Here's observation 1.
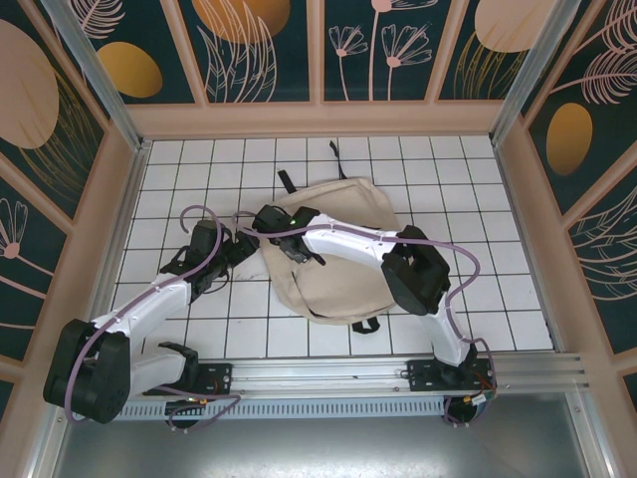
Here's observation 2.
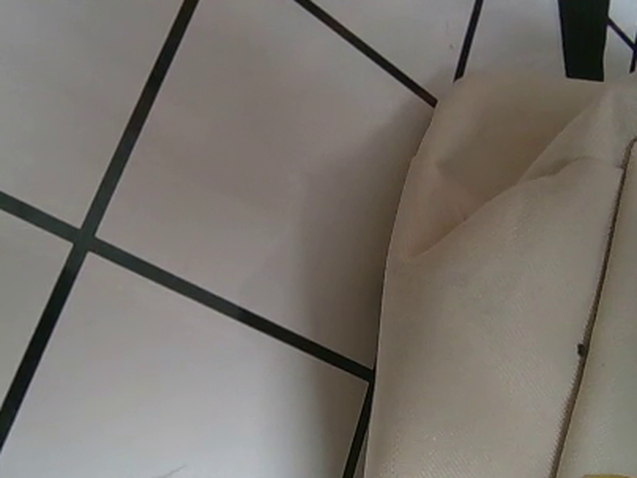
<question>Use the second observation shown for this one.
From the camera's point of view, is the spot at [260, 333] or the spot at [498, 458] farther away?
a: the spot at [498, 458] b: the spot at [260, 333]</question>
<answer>b</answer>
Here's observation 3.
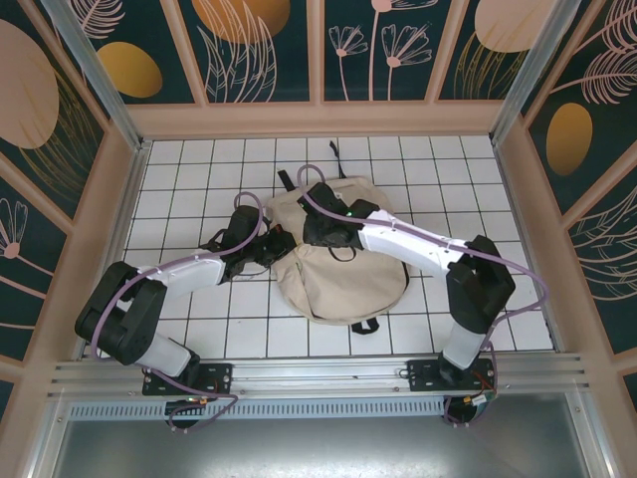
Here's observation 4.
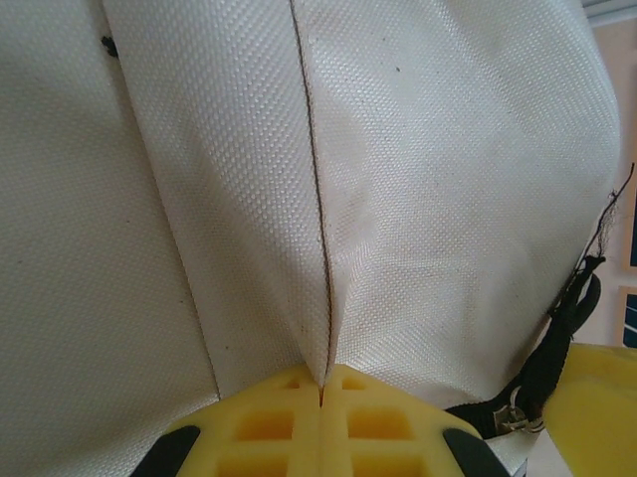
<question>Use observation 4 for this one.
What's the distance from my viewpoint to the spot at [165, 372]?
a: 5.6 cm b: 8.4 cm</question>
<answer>b</answer>
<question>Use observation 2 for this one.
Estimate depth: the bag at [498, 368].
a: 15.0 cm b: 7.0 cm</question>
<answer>a</answer>
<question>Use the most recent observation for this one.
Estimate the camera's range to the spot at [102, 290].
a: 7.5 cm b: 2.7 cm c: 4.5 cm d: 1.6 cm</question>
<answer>a</answer>
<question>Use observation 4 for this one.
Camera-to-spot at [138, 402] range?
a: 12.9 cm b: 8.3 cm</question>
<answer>b</answer>
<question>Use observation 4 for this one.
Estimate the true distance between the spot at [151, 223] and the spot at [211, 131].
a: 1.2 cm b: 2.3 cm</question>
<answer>b</answer>
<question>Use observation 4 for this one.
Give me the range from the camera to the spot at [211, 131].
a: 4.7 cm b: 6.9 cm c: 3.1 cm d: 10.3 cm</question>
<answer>b</answer>
